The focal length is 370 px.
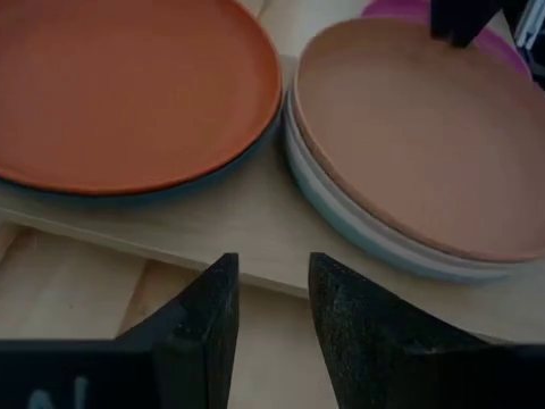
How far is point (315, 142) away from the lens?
191 millimetres

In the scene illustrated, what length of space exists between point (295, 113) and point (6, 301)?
0.631 feet

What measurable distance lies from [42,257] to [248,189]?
13.0 cm

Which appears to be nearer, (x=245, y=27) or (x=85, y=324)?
(x=85, y=324)

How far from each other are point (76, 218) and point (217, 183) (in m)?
0.078

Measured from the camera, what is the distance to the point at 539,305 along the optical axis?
22.5 centimetres

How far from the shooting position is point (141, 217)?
0.191 m

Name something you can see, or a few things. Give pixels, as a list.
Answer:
- shelf (219, 245)

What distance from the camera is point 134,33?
24.3cm

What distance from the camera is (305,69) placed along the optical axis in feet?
0.801

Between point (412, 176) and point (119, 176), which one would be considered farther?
point (412, 176)

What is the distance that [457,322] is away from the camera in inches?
8.09

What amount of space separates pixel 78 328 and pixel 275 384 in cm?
11.1

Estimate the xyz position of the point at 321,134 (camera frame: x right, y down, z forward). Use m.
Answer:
(0.030, -0.043, 0.229)

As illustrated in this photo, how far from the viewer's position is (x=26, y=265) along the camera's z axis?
0.671 ft

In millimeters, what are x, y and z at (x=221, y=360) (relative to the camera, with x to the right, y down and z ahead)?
(-11, 33, 76)

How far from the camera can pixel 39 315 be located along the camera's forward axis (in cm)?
19.1

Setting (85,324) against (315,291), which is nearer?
(315,291)
